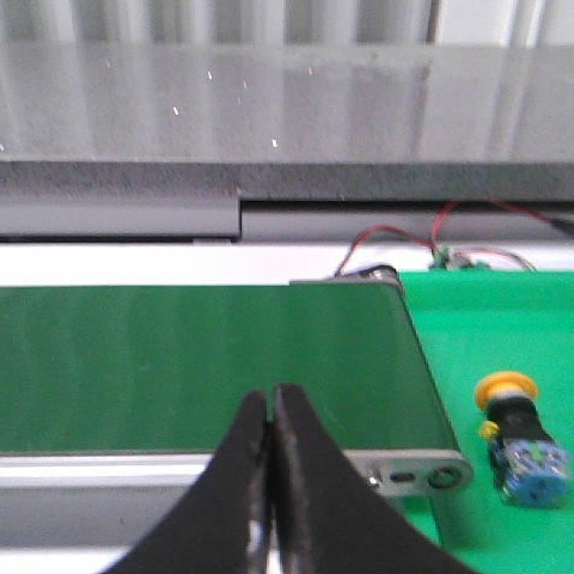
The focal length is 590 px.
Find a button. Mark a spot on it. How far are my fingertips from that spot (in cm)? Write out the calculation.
Where the fingertips would meet: pixel (281, 434), depth ≈ 11.7 cm
Button: pixel (518, 437), depth ≈ 33.5 cm
Forward = object depth - fingertip depth = 33.5 - 11.7 = 21.8 cm
Right of the fingertips ≈ 13.9 cm
Down from the fingertips ≈ 6.1 cm
Straight-line distance = sqrt(forward^2 + right^2 + down^2) = sqrt(21.8^2 + 13.9^2 + 6.1^2) = 26.6 cm
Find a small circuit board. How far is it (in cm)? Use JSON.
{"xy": [443, 257], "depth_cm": 55.4}
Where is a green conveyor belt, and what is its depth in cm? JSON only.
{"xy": [140, 365], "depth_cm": 33.2}
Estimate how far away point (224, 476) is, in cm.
8.1
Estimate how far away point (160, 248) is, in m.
0.589
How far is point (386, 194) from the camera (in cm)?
55.6
